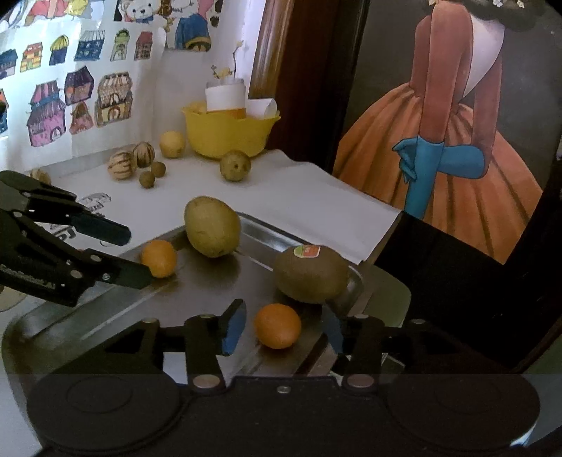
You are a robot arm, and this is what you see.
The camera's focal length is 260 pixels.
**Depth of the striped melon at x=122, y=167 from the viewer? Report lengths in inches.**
13.9in

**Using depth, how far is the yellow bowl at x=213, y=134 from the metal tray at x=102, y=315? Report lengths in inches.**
14.7in

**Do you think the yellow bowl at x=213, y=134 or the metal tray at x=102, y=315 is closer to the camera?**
the metal tray

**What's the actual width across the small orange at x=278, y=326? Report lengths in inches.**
1.3in

